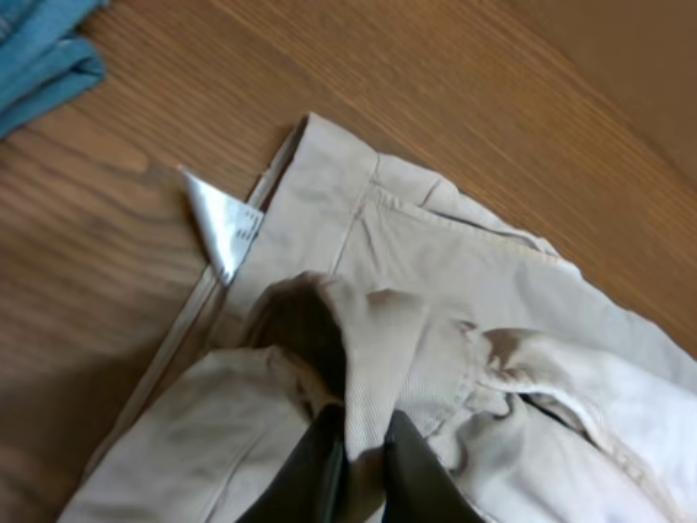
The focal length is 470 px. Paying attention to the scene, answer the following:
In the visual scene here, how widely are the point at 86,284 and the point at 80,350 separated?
0.088 ft

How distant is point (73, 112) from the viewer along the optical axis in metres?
0.206

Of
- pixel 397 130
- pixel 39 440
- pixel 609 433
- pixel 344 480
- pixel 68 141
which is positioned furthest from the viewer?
pixel 397 130

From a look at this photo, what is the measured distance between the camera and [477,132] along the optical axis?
0.305 m

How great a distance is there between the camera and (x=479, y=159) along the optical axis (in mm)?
302

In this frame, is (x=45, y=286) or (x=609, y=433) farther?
(x=609, y=433)

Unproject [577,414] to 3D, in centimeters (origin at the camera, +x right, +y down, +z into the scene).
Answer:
(11.0, 7.4, 22.2)

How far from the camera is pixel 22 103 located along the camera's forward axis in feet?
0.622

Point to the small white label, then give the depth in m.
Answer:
(228,225), 0.216 m

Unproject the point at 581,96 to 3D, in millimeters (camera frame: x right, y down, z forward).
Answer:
(182, -129, 359)

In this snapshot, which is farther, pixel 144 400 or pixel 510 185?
pixel 510 185

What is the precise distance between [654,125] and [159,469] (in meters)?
0.424

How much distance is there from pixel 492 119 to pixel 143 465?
27.9 cm

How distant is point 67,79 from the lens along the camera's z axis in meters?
0.199

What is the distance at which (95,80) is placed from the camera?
20.8 cm

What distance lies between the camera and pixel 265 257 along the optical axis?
0.735ft

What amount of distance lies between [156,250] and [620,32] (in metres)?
0.340

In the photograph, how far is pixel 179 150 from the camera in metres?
0.222
